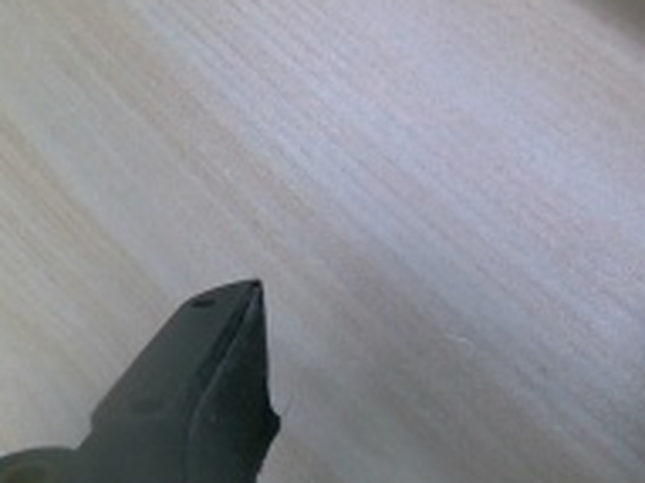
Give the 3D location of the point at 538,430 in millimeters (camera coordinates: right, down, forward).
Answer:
(33, 29, 107)

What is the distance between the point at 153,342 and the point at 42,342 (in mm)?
64

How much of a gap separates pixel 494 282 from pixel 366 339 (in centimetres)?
2.3

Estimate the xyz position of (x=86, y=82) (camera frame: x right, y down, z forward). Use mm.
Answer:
(-45, -31, 151)

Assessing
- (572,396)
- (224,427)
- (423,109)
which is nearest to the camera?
(224,427)

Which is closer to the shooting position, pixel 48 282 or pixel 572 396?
pixel 572 396

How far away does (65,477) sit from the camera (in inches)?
2.67

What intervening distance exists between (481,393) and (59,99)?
0.10m

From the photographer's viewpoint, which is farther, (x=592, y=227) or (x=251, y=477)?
(x=592, y=227)

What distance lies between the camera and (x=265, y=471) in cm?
11.9

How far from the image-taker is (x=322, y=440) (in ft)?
0.38

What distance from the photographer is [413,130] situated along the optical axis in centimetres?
12.6

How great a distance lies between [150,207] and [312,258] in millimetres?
34

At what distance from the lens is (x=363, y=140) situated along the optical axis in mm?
129

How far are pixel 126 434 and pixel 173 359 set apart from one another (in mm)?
12

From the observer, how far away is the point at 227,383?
8.2cm

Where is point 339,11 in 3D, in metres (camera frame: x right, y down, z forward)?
(0.004, -0.042, 0.137)

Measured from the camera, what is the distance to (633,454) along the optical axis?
0.10 metres

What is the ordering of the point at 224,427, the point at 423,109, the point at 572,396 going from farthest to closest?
the point at 423,109 → the point at 572,396 → the point at 224,427

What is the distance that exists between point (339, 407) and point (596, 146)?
5.9 centimetres

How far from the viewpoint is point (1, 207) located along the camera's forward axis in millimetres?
150

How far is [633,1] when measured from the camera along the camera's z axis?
0.392 ft

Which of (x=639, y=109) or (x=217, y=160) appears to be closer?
(x=639, y=109)
